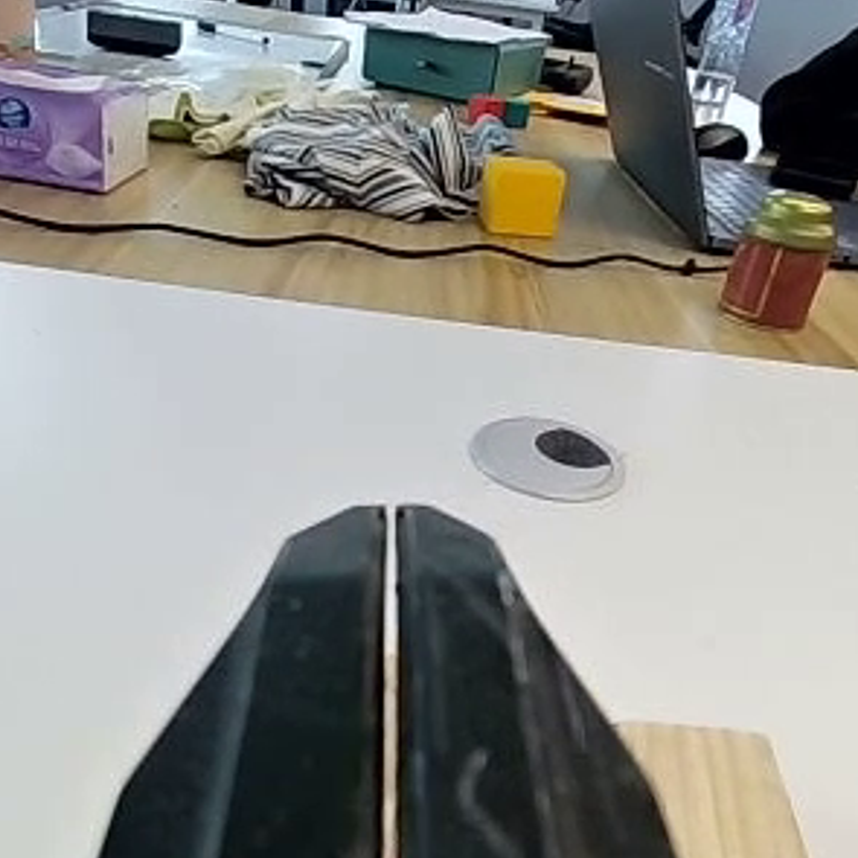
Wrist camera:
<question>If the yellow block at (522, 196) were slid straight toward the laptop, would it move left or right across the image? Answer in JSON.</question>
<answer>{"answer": "right"}</answer>
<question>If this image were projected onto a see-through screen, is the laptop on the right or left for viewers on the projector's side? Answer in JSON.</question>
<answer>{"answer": "right"}</answer>
